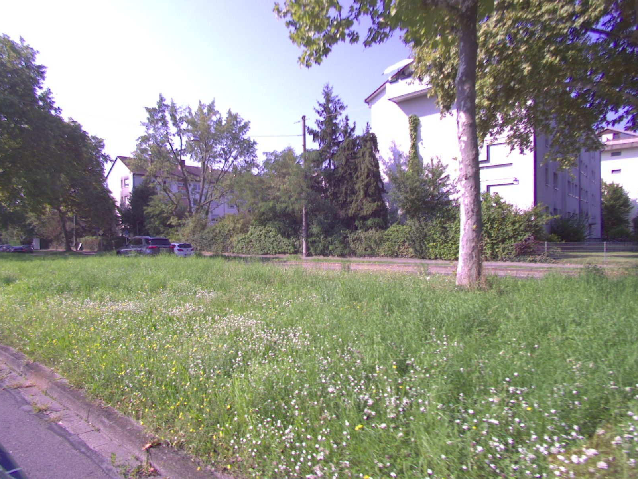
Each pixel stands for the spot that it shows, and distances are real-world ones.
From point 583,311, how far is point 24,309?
28.8 feet

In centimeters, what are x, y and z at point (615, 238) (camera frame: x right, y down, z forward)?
(3887, -12, 5468)

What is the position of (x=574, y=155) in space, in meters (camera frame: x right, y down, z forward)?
(13.16, -4.23, 21.32)

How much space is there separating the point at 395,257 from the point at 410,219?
8.97 ft

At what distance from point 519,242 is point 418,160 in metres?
11.4

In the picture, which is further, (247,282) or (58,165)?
(58,165)

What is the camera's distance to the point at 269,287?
28.9ft

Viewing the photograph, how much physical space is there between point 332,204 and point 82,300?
24.3 meters

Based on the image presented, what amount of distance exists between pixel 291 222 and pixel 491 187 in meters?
15.4

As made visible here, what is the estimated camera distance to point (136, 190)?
63.5 m

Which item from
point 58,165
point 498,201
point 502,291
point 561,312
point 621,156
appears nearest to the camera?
point 561,312

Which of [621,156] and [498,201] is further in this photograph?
[621,156]

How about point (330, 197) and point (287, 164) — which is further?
point (287, 164)

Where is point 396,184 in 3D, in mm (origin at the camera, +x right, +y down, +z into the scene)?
(5193, -3589, 27001)

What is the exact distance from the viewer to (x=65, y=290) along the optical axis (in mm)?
7540

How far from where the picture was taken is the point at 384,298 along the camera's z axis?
6.06 meters

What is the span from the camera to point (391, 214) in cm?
2973

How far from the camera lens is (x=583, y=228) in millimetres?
30521

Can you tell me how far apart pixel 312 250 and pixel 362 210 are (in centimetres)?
504

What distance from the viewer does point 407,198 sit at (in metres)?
27.0

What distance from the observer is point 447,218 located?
25.6 metres

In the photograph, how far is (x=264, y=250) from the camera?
3576 centimetres

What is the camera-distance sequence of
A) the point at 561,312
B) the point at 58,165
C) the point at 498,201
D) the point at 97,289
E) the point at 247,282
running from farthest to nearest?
the point at 58,165 > the point at 498,201 > the point at 247,282 > the point at 97,289 > the point at 561,312
